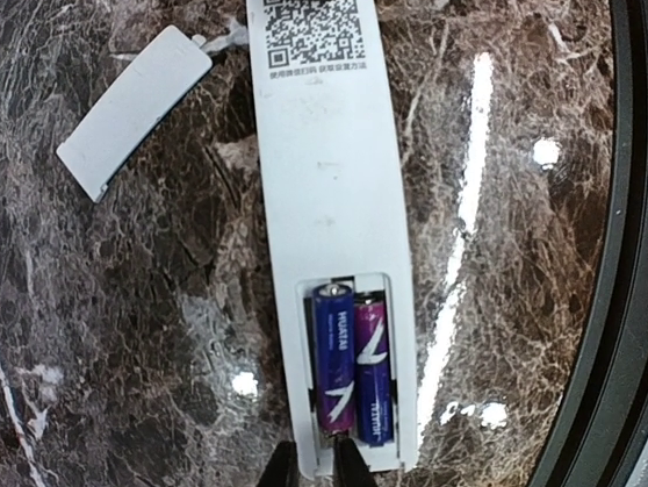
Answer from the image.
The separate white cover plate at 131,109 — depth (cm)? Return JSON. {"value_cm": 11.5}
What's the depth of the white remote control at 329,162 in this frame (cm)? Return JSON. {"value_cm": 9.7}
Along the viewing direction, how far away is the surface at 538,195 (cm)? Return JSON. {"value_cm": 11.6}
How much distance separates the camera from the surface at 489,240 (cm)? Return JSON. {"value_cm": 11.8}
